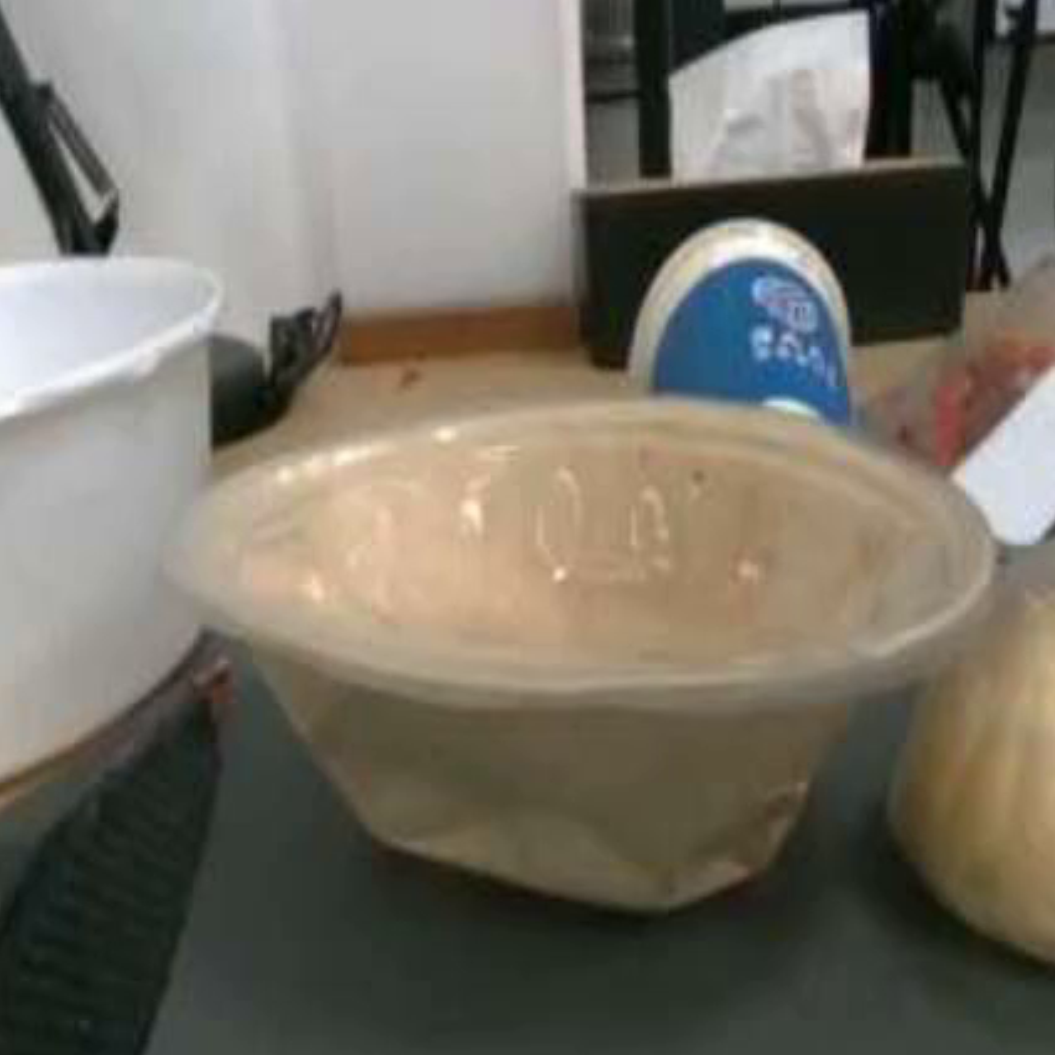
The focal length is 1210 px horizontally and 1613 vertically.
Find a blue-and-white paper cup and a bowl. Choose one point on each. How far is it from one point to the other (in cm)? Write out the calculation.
Blue-and-white paper cup: pixel (746, 313), depth ≈ 42.9 cm
Bowl: pixel (647, 734), depth ≈ 23.1 cm
Offset in the image plane ≈ 10.2 cm
Depth offset = 42.9 - 23.1 = 19.8 cm
Total distance = √(offset in the image plane² + depth offset²) = √(10.2² + 19.8²) = 22.3 cm
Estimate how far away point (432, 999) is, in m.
0.262
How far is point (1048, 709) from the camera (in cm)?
25.1
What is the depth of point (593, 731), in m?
0.233
